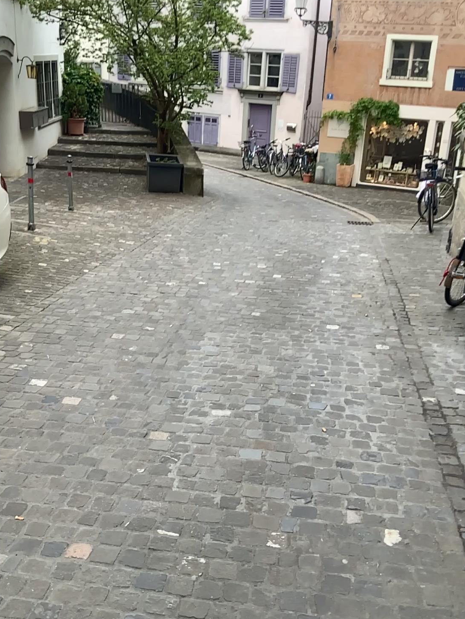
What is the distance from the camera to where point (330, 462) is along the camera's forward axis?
3.12m

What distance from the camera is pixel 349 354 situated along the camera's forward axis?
4446 mm

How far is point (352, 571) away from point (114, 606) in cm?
83

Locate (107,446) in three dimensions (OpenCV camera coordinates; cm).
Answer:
(-59, 65, 317)

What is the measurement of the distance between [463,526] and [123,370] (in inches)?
85.5

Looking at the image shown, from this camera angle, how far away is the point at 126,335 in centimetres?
463

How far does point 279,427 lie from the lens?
136 inches

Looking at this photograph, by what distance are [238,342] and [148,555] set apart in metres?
2.30

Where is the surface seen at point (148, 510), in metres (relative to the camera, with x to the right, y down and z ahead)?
(-0.33, 0.80, 2.68)

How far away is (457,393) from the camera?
399 centimetres

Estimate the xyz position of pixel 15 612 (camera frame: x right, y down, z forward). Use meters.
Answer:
(-0.67, 0.94, 2.10)

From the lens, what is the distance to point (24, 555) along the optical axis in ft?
7.78

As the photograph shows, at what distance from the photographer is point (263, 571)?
7.76 feet

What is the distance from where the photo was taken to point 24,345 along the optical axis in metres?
4.35

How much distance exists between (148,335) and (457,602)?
2.85m

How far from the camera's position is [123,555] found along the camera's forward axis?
2406 mm

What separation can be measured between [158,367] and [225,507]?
1.55 meters
